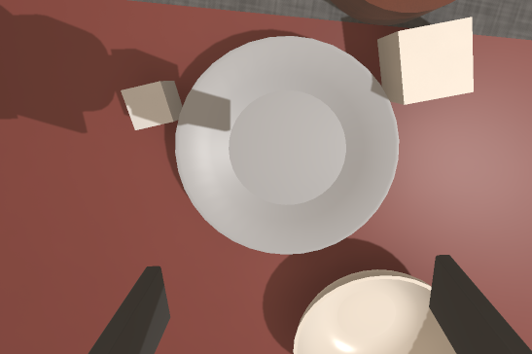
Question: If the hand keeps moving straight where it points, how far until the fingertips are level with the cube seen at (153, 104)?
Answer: Something like 12.7 centimeters.

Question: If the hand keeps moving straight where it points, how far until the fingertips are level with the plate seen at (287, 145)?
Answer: Something like 15.0 centimeters.

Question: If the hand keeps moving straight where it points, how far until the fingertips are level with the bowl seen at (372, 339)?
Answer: Something like 14.2 centimeters.

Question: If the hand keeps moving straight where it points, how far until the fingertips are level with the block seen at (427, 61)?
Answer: Something like 11.1 centimeters.

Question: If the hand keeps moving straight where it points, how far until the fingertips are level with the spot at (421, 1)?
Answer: Something like 11.0 centimeters.

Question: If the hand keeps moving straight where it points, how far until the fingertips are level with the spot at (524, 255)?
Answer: Something like 14.9 centimeters.

